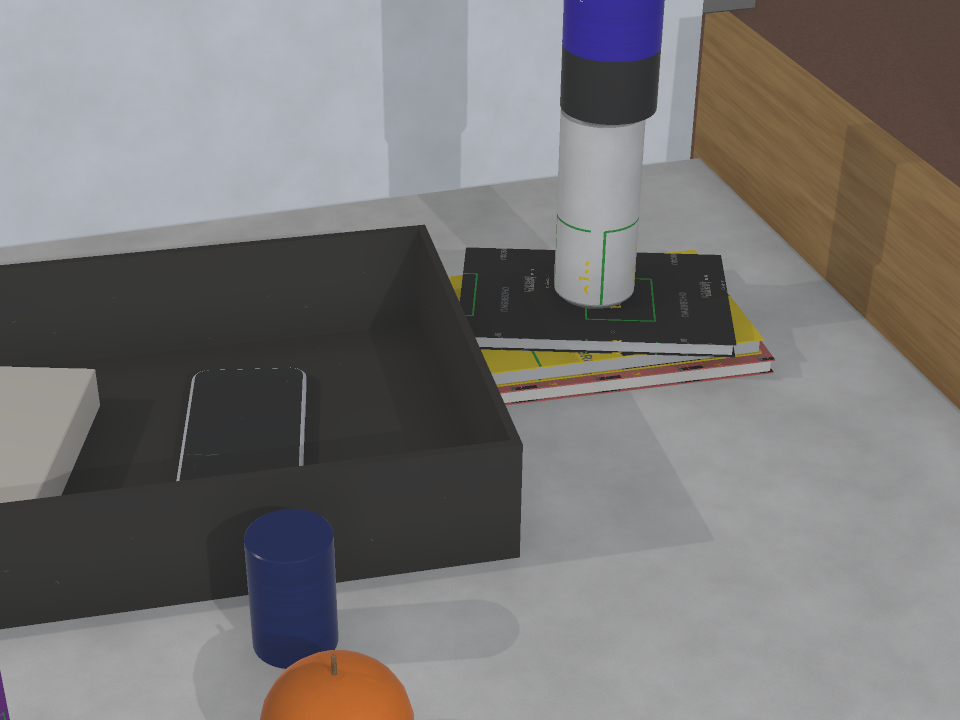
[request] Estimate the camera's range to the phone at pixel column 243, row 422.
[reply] Roughly 97.3 cm.
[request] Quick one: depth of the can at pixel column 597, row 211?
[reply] Roughly 101.3 cm.
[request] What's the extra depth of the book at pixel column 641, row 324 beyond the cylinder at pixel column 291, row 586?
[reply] Roughly 26.1 cm.
